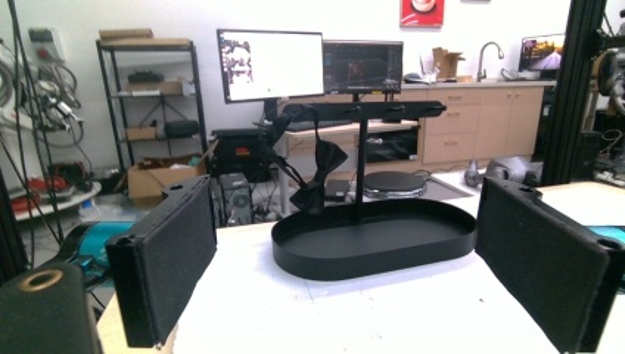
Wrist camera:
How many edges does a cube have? A cube has twelve edges.
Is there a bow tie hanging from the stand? Yes, a black bow tie is hanging from the stand.
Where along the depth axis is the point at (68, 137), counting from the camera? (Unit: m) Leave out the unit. 2.70
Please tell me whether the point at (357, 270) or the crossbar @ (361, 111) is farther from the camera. crossbar @ (361, 111)
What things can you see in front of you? I can see a black stand with an oval tray base, a black bow tie, two monitors, a shelving unit, cabinets, a faucet and cardboard boxes.
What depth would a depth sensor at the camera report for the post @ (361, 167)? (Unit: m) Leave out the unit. 0.50
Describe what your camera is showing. Between two dark gripper jaws, a black stand with a bow tie hanging from its bar sits on a white surface, with a cluttered workspace of monitors, shelves and cabinets behind it.
